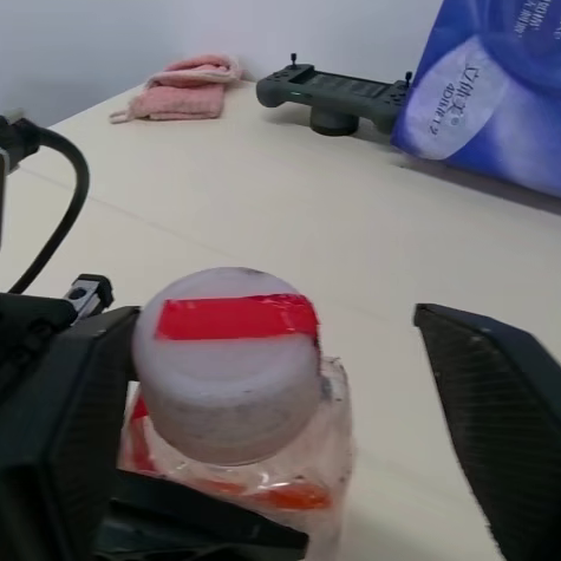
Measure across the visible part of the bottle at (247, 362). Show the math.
Physical size ~ 5.5 cm
Opposite edges: (231, 501), (258, 271)
Size in the image = sqrt((258 - 231)**2 + (501 - 271)**2) = 232 px
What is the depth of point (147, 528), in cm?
11.0
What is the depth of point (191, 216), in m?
0.476
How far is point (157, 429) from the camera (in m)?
0.101
